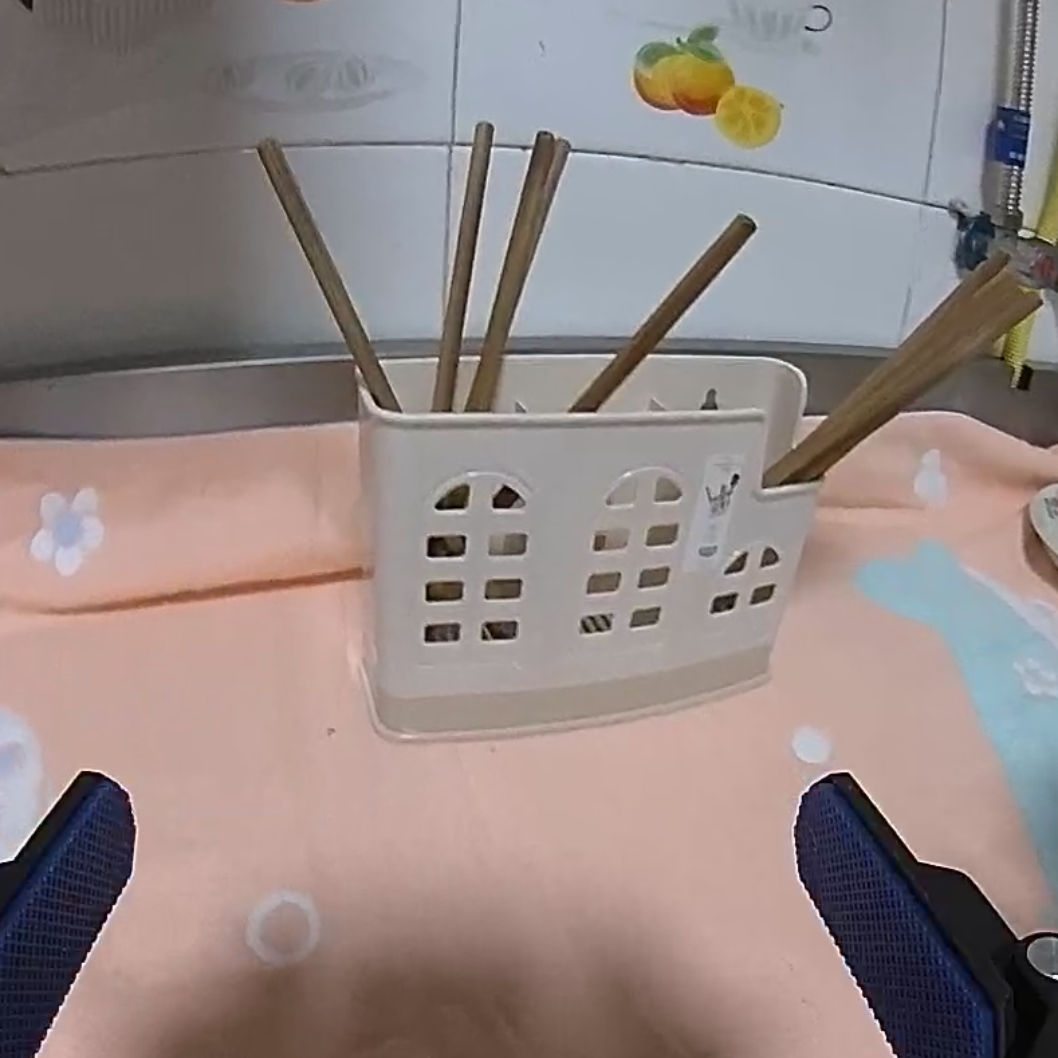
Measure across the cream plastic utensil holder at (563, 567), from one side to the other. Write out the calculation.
Actual size ≈ 15.5 cm
Opposite edges: (587, 357), (596, 720)
Size in pixels = √((596 − 587)² + (720 − 357)²) = 363 px
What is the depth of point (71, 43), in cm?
31.6
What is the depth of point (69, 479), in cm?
39.3
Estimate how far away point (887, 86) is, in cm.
41.9
